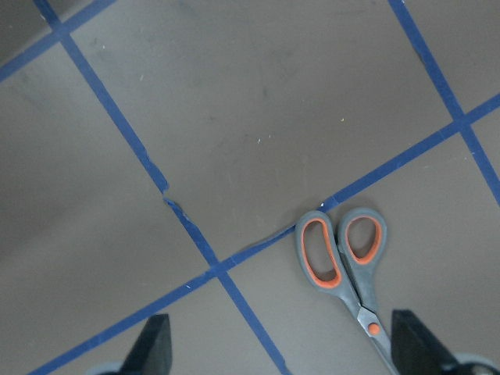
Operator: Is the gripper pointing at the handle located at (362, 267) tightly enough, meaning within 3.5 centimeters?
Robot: no
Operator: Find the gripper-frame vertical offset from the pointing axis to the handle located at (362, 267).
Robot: down by 2.6 centimeters
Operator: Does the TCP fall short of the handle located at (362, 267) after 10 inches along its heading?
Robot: no
